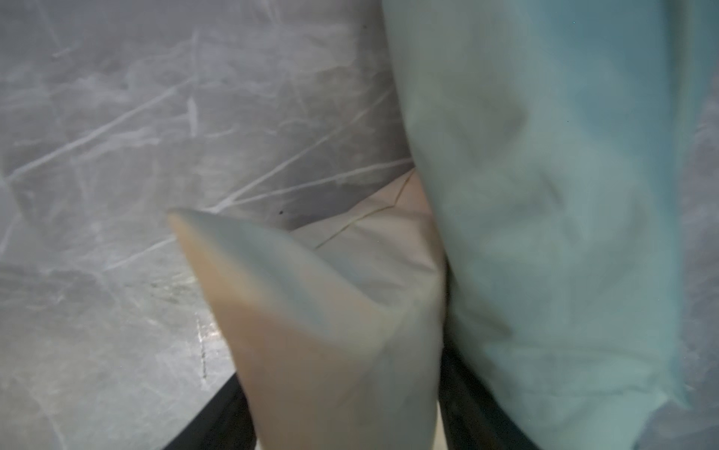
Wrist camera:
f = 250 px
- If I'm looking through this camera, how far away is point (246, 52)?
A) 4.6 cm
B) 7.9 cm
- B) 7.9 cm
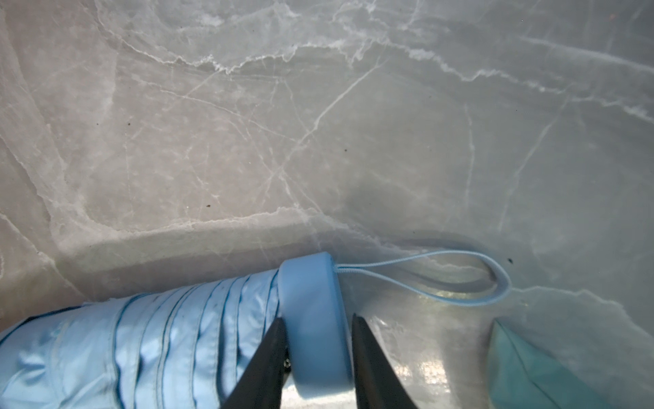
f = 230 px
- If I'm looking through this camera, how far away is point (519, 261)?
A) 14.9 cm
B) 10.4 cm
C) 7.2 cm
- B) 10.4 cm
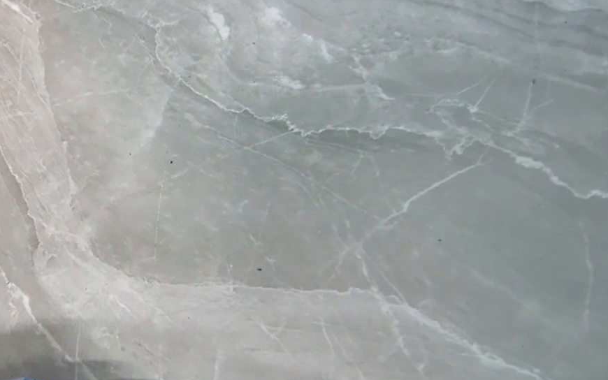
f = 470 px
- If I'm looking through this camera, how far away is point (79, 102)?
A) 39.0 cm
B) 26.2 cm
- B) 26.2 cm
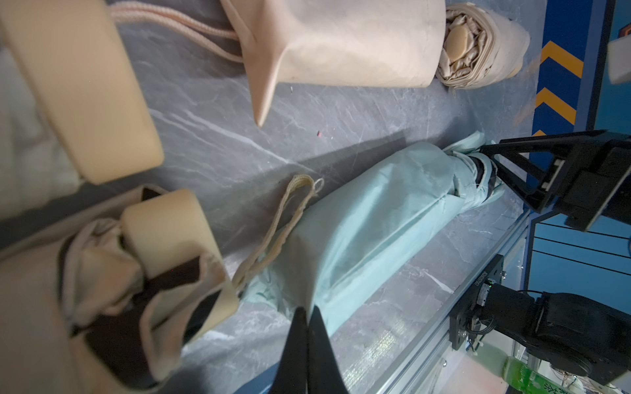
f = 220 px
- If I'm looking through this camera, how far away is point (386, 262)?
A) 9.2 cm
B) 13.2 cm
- B) 13.2 cm
